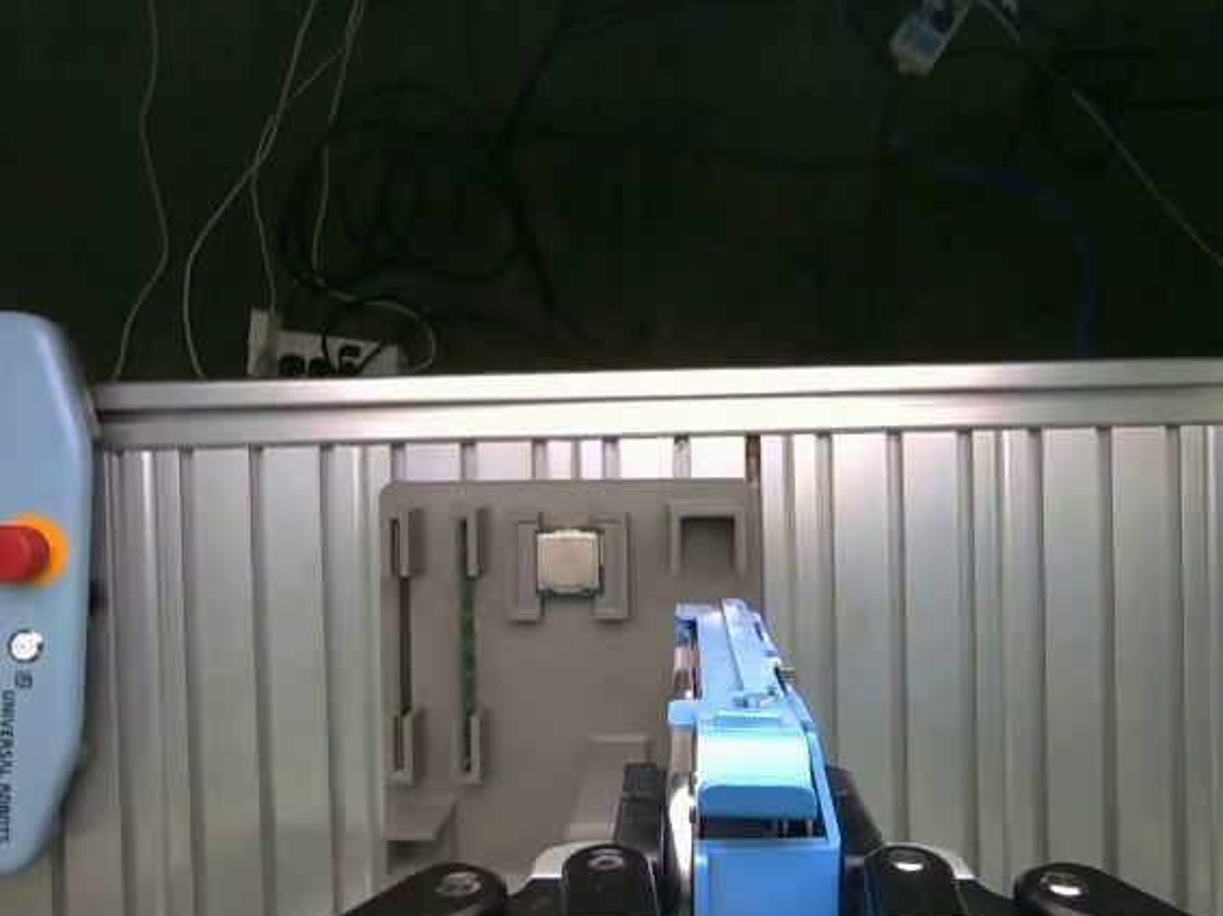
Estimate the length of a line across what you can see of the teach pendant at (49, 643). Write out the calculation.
True size ≈ 27.3 cm
Edge pixels: (49, 322), (49, 837)
Apparent size = 837 - 322 = 515 px
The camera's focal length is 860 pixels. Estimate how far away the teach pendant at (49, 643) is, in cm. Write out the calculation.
Distance from the camera = focal length × true size / apparent size = 860 × 27.3 / 515 = 45.6 cm
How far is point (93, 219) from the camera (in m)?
1.321
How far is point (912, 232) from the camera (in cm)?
131.4
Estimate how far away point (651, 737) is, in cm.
47.3
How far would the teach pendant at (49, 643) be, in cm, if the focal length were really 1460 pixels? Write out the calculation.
Distance from the camera = focal length × true size / apparent size = 1460 × 27.3 / 515 = 77.4 cm
